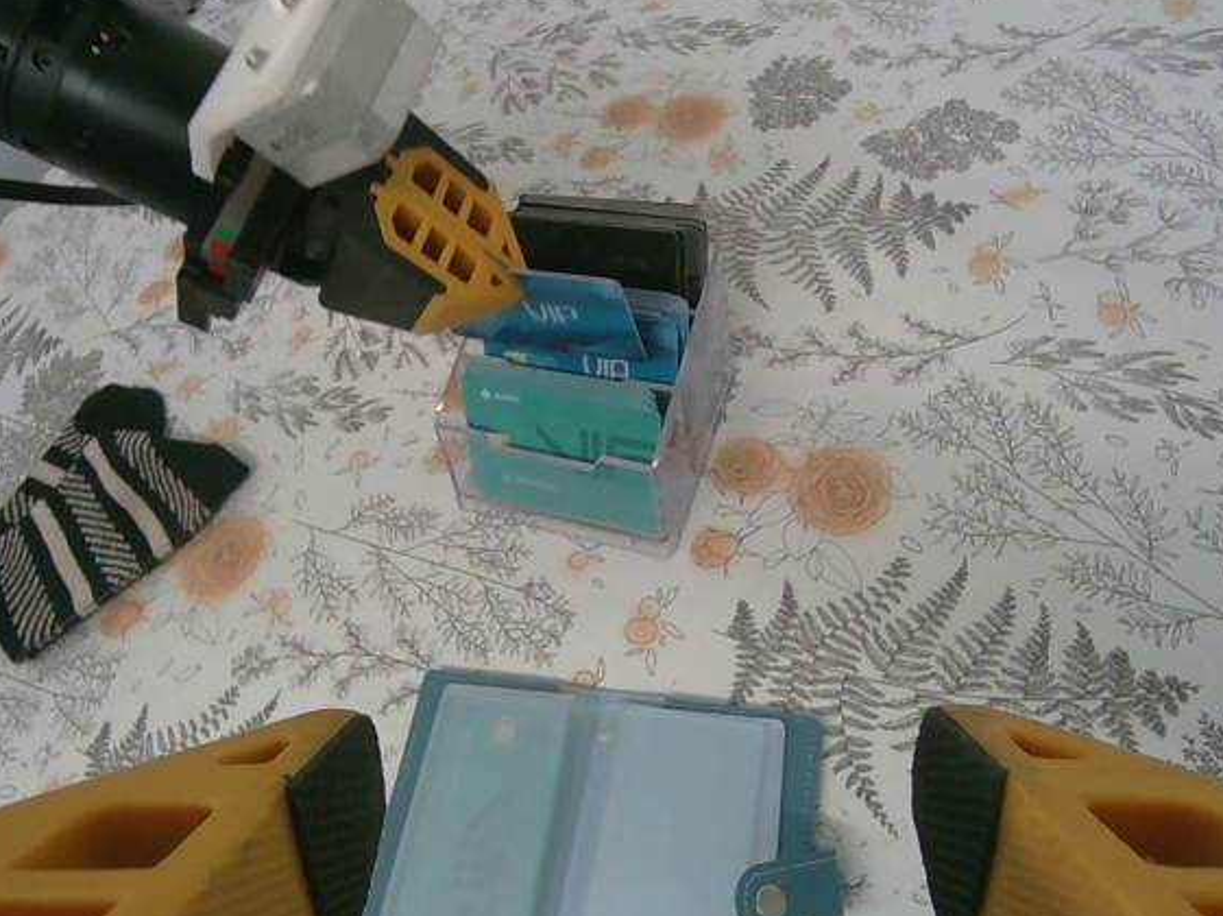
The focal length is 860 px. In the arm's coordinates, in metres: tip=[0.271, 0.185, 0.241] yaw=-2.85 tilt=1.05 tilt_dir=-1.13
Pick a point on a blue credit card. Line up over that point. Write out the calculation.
Blue credit card: at (580, 315)
Going straight down, the gripper lands at: (817, 899)
Offset right in the image ~ -0.064 m
Offset up in the image ~ 0.199 m
Image right, in the arm's axes = (cos(yaw), sin(yaw)) = (cos(-2.85), sin(-2.85)) = (-0.958, -0.287)
Image up, in the arm's axes = (-sin(yaw), cos(yaw)) = (0.287, -0.958)
Move = offset right * image right + offset up * image up = -0.064 * (-0.958, -0.287) + 0.199 * (0.287, -0.958) = (0.118, -0.172) m
Goal = tip + move = (0.271, 0.185) + (0.118, -0.172) = (0.389, 0.013) m
Length of the move = sqrt(0.118**2 + (-0.172)**2) = 0.209 m
Lined up to begin with (within 0.02 m)? 0.209 >= 0.02, so no
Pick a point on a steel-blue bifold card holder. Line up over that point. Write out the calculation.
Steel-blue bifold card holder: at (570, 823)
Going straight down, the gripper lands at: (817, 899)
Offset right in the image ~ -0.086 m
Offset up in the image ~ 0.028 m
Image right, in the arm's axes = (cos(yaw), sin(yaw)) = (cos(-2.85), sin(-2.85)) = (-0.958, -0.287)
Image up, in the arm's axes = (-sin(yaw), cos(yaw)) = (0.287, -0.958)
Move = offset right * image right + offset up * image up = -0.086 * (-0.958, -0.287) + 0.028 * (0.287, -0.958) = (0.090, -0.002) m
Goal = tip + move = (0.271, 0.185) + (0.090, -0.002) = (0.361, 0.183) m
Length of the move = sqrt(0.090**2 + (-0.002)**2) = 0.090 m
Lined up to begin with (within 0.02 m)? 0.090 >= 0.02, so no
